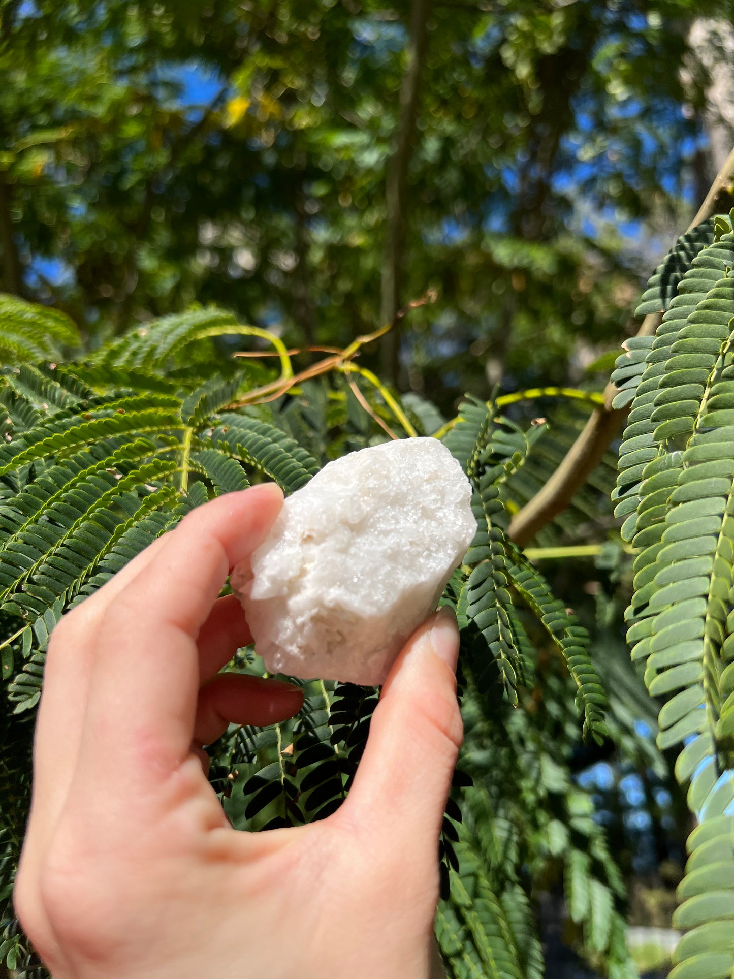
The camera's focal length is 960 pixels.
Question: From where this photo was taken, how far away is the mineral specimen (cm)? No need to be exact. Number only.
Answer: 18

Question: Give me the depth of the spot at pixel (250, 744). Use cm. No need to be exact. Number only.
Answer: 22

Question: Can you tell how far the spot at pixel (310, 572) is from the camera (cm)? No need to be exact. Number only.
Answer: 18

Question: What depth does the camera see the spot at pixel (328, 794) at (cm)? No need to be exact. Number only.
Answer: 19

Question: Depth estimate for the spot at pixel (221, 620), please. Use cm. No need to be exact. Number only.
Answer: 20

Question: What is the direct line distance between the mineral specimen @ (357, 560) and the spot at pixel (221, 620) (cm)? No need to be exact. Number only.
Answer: 4

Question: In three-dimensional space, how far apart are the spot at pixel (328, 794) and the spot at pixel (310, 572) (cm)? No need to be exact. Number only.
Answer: 5

